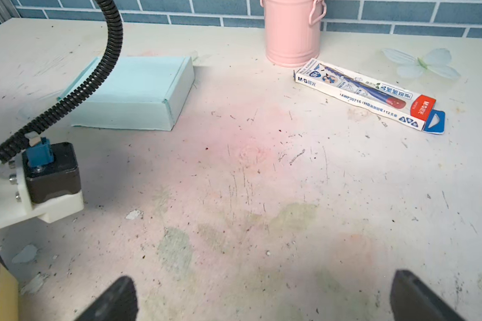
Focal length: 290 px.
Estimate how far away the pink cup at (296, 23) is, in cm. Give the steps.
Physical span ≈ 8.4 cm
Edges: (265, 25), (320, 23)
Apparent span = sqrt((320 - 265)^2 + (25 - 23)^2) = 55 px
Distance = focal length * physical span / apparent span = 290 * 8.4 / 55 = 44.3 cm
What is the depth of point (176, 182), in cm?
32.5
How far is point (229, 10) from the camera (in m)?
0.60
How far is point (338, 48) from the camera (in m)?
0.50
